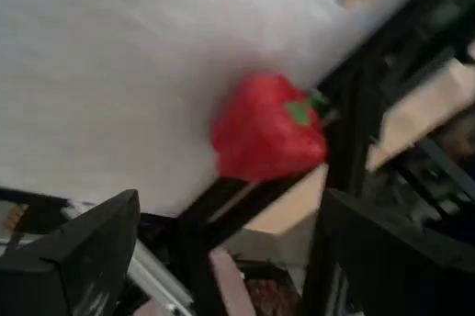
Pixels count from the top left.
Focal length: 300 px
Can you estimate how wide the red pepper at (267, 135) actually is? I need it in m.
0.076 meters
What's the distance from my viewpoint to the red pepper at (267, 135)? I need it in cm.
18.6 centimeters
